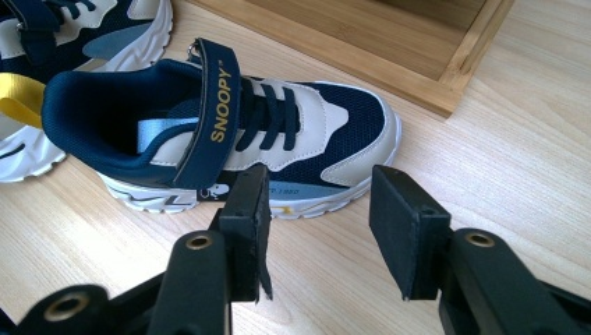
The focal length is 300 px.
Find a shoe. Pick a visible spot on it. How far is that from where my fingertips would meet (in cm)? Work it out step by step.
Where the fingertips would meet: pixel (318, 190), depth: about 11.2 cm
Shoe: pixel (259, 127), depth: about 17.6 cm
Forward = object depth - fingertip depth = 17.6 - 11.2 = 6.4 cm
Right of the fingertips: about -2.9 cm
Down from the fingertips: about -3.2 cm
Straight-line distance = sqrt(forward^2 + right^2 + down^2) = sqrt(6.4^2 + (-2.9)^2 + (-3.2)^2) = 7.7 cm
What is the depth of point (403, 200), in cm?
8.0
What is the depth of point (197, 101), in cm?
19.9
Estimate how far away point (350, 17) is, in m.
0.27
